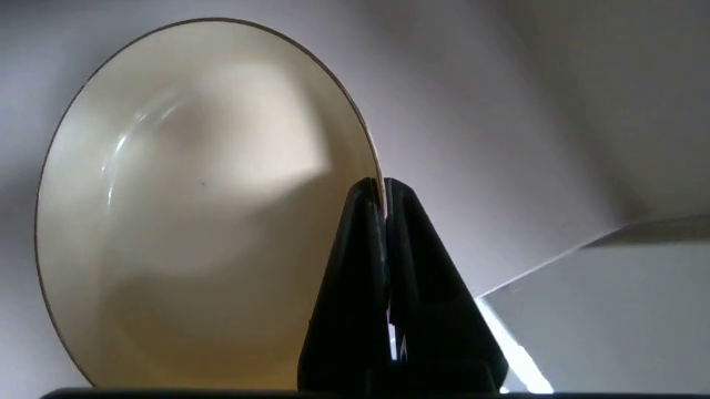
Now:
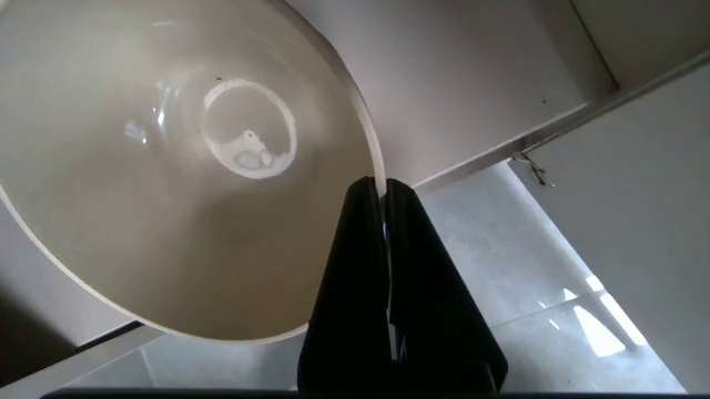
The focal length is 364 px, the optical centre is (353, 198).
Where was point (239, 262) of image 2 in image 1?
out of view
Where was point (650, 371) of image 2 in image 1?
out of view
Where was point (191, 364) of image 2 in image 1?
out of view
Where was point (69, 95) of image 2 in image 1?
out of view
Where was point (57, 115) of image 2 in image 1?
out of view
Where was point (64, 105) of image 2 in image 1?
out of view
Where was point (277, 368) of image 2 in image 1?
out of view
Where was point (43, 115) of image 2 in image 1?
out of view
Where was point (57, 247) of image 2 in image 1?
out of view
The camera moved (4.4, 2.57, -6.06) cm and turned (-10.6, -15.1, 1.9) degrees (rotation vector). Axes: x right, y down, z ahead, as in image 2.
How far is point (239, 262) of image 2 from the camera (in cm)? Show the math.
In image 1: out of view, so can't triangulate
Estimated depth ~ 18.5 cm
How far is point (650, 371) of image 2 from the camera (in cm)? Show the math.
In image 1: out of view, so can't triangulate
Estimated depth ~ 51.9 cm
